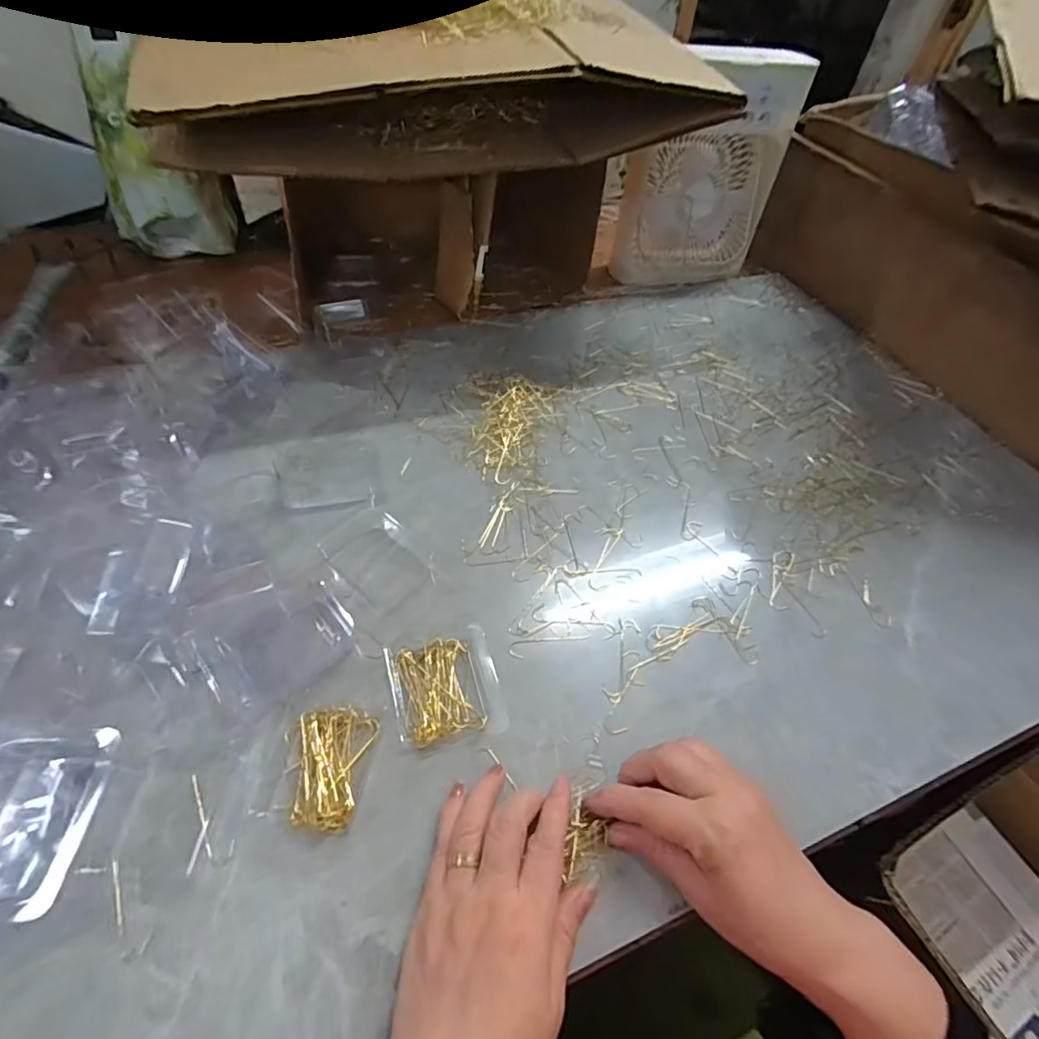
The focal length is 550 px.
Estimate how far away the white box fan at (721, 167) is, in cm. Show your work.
Endpoints: (749, 47), (656, 286)
Physical size: about 33.2 cm
Size in the image = sqrt((749 - 656)^2 + (286 - 47)^2) = 256 px
Depth = focal length * physical size / size in the image = 550 * 33.2 / 256 = 71.3 cm
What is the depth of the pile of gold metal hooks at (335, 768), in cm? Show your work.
Endpoints: (340, 707), (328, 833)
Physical size: about 7.8 cm
Size in the image = sqrt((340 - 328)^2 + (833 - 707)^2) = 127 px
Depth = focal length * physical size / size in the image = 550 * 7.8 / 127 = 33.8 cm
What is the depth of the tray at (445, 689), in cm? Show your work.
Endpoints: (434, 638), (456, 738)
Physical size: about 7.0 cm
Size in the image = sqrt((456 - 434)^2 + (738 - 638)^2) = 102 px
Depth = focal length * physical size / size in the image = 550 * 7.0 / 102 = 37.7 cm
